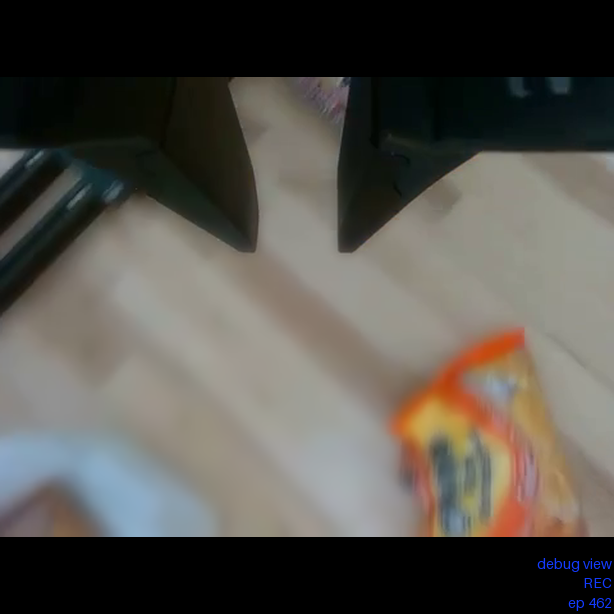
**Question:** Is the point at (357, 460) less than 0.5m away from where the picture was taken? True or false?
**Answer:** true

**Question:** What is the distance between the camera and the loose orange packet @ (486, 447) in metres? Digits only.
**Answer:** 0.241

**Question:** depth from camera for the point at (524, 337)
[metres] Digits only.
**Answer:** 0.275

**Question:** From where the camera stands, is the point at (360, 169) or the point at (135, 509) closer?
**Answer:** point at (360, 169)

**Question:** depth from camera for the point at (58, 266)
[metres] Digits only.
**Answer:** 0.361

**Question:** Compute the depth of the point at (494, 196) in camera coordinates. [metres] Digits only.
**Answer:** 0.305

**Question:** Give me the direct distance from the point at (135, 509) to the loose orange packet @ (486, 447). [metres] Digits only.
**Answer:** 0.252

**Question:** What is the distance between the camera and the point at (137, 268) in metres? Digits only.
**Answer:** 0.348

